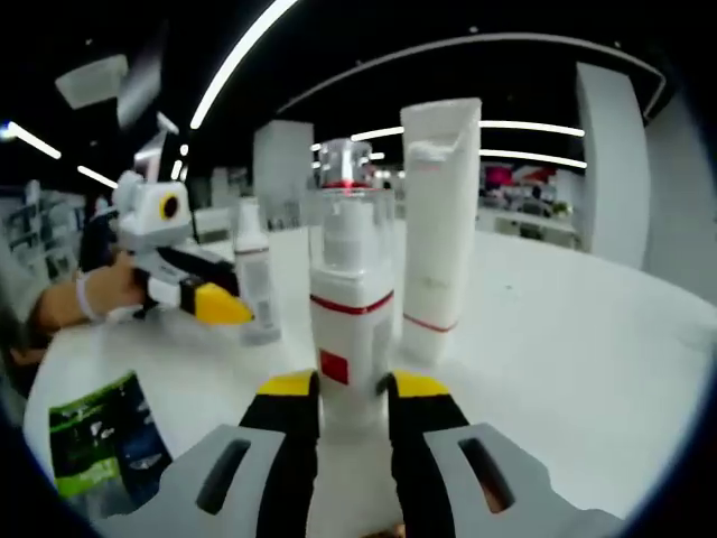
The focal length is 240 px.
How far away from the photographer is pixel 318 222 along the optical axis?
0.080m

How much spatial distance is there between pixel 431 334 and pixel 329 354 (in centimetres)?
9.2

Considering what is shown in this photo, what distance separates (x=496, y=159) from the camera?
3.801m

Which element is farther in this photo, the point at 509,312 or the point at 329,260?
the point at 509,312

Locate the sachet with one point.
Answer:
[101,437]

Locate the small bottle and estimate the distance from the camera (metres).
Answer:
(257, 280), 0.170 metres

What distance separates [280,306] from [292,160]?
454.5 cm

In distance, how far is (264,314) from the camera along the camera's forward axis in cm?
18.2

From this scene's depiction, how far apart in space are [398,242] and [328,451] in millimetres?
519

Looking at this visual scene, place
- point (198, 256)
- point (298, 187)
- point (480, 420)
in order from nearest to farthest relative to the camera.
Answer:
point (480, 420)
point (198, 256)
point (298, 187)

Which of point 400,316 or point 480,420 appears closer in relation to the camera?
point 480,420

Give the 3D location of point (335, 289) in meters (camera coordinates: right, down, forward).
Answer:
(-0.007, 0.007, 0.082)

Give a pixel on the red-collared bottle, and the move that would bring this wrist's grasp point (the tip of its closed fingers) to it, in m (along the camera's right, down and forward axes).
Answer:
(342,168), offset (-0.022, -0.136, 0.049)

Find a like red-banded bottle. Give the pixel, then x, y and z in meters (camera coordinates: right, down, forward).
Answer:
(350, 325), at (-0.002, 0.020, 0.084)

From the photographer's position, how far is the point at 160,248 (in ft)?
0.598

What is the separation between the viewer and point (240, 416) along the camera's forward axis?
0.112m

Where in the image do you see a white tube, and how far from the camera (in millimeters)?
[437,224], 140 millimeters

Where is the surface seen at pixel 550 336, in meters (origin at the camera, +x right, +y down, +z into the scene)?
(0.194, 0.067, 0.171)

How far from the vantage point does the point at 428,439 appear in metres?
0.054

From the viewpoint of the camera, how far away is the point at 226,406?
4.64 inches

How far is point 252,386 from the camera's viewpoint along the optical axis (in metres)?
0.139

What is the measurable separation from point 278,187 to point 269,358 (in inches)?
172.86
